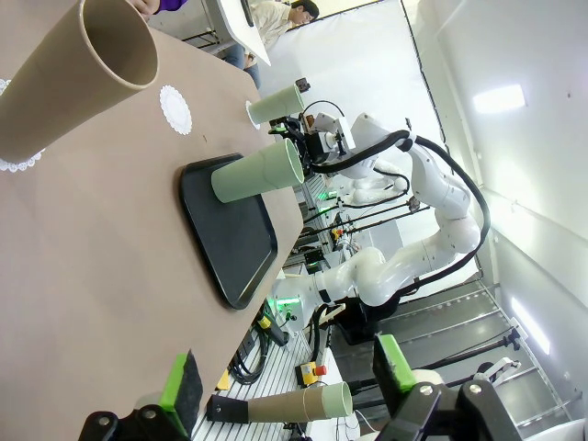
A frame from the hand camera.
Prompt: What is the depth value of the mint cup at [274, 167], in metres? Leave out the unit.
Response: 0.545

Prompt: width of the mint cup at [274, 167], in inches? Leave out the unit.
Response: 2.7

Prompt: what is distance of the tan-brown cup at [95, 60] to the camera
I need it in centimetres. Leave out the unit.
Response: 15.0

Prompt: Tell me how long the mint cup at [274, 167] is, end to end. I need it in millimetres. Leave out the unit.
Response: 166

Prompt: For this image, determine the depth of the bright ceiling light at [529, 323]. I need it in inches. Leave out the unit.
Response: 114.6

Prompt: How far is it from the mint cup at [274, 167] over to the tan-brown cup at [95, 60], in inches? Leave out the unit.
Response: 15.9

